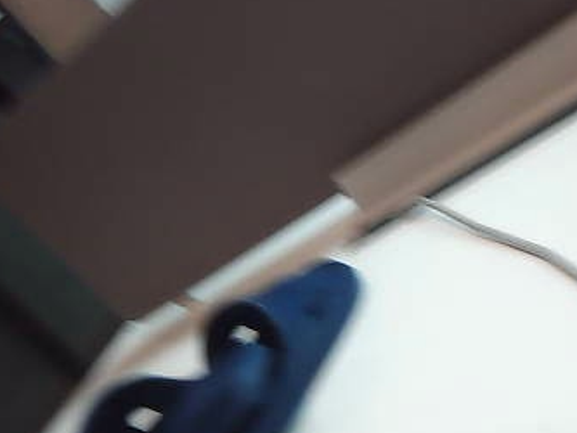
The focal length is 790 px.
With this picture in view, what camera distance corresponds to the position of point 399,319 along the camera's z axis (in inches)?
23.88

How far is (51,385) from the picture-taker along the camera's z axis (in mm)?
3706

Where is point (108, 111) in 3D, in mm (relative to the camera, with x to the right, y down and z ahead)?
(-210, -121, 966)

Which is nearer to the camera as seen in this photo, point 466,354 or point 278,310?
point 466,354

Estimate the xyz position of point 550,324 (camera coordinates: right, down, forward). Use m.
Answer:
(0.155, 0.064, 0.452)

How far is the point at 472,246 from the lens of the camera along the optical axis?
623mm

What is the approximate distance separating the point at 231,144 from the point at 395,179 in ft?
0.673

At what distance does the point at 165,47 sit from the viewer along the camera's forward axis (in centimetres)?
90.4

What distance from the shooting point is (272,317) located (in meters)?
0.625

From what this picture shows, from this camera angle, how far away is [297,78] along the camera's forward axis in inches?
34.73

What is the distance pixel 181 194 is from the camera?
100.3 cm

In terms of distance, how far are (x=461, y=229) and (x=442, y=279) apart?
73 mm

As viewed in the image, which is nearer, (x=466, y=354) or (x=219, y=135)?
(x=466, y=354)

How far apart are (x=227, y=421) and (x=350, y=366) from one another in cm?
10.9

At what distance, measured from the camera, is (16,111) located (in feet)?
3.276

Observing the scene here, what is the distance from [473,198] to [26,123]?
22.63 inches

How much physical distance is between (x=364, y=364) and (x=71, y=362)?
3454mm

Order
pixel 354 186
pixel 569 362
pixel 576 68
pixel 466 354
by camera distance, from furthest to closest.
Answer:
pixel 354 186, pixel 576 68, pixel 466 354, pixel 569 362

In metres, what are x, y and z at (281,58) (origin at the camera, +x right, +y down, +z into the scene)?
(-0.006, -0.170, 0.875)

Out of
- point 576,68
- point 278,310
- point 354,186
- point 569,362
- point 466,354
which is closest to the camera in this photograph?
point 569,362

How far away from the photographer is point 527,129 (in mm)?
763

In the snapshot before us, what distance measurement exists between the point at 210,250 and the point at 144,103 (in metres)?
0.208

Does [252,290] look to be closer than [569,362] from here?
No
